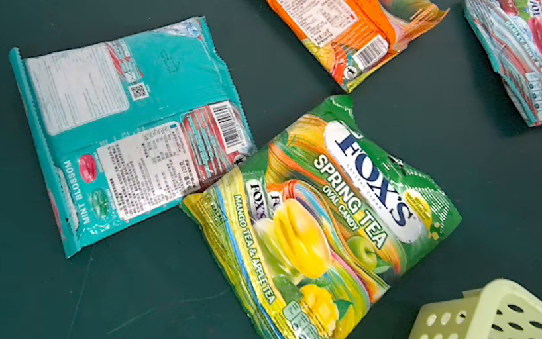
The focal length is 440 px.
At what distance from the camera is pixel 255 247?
300 mm

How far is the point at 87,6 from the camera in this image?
33.2 cm

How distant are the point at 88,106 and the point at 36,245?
0.09 m

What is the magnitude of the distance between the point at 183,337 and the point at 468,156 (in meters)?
0.27

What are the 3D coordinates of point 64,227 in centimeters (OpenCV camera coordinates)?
(-13.1, 3.4, 26.8)

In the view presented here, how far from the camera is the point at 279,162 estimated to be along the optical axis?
32.4cm

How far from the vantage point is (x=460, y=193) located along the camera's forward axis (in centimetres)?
38.8

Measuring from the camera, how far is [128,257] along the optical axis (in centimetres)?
29.2

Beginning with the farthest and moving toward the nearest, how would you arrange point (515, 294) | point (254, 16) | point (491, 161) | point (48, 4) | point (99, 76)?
1. point (491, 161)
2. point (254, 16)
3. point (48, 4)
4. point (99, 76)
5. point (515, 294)

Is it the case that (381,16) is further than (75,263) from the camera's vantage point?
Yes

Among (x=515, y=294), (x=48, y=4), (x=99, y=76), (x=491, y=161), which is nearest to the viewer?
(x=515, y=294)

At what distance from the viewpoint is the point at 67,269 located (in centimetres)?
27.7

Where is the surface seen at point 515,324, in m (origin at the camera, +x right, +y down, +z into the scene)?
(0.139, 0.084, 0.295)

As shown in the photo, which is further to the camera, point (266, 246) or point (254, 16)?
point (254, 16)

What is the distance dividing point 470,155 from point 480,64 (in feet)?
0.30

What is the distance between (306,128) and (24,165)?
20.3 centimetres

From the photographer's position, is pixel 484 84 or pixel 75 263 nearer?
pixel 75 263

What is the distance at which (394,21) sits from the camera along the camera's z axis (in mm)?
394

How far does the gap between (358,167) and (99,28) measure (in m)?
0.22

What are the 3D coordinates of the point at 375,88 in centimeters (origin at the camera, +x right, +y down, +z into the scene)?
(8.5, -6.7, 39.5)

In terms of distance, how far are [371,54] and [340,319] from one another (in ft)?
0.66

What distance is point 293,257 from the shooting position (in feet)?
1.03

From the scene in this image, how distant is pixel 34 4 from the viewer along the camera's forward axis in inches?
12.57
